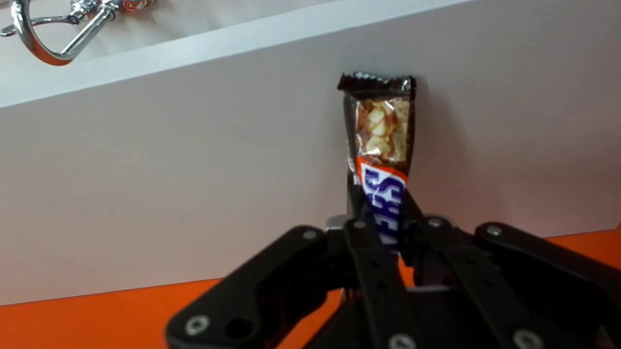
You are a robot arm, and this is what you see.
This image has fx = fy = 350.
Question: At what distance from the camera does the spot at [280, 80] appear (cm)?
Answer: 15.6 cm

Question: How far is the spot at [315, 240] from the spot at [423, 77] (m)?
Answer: 0.090 m

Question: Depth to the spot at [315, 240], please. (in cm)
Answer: 11.7 cm

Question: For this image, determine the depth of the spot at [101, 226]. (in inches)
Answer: 9.4 in

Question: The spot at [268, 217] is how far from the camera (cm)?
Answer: 23.1 cm

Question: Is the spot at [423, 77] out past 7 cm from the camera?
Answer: yep

